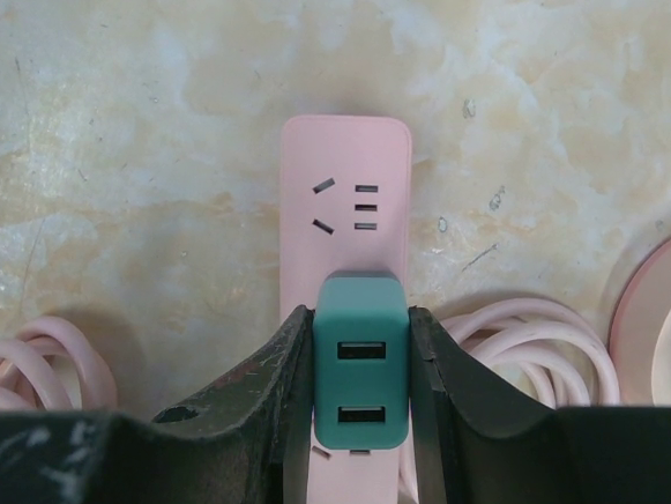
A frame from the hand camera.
how far away is the spot at pixel x=377, y=471 from the camera in this shot
Options: 0.107m | 0.186m

0.186m

how far away is the spot at pixel x=58, y=58 from the camera in this shot
Options: 0.354m | 0.045m | 0.089m | 0.177m

0.177m

how far away is the spot at pixel x=83, y=71 from the camera in this shot
Options: 0.373m | 0.776m | 0.086m | 0.179m

0.179m

how far away is the spot at pixel x=20, y=130 from the camera in this shot
Options: 0.107m | 0.523m | 0.182m | 0.308m

0.182m

how far away is the spot at pixel x=172, y=83 from the camera in this shot
Options: 0.182m | 0.086m

0.182m

